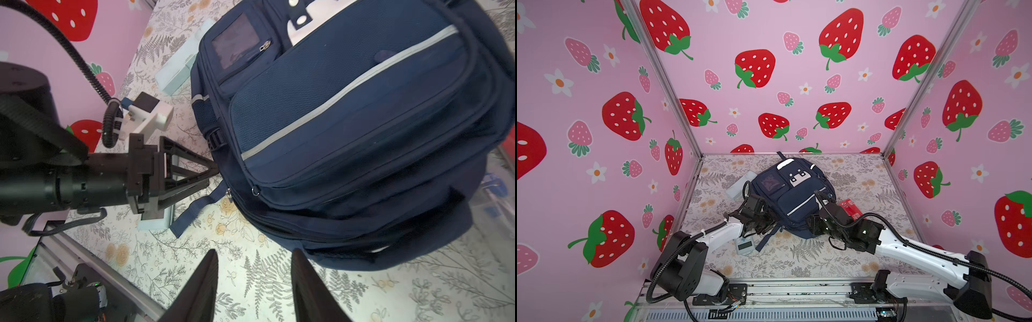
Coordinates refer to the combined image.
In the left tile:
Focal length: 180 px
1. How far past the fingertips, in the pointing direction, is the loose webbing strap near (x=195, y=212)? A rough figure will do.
About 18 centimeters along the axis.
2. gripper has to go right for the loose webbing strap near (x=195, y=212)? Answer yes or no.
No
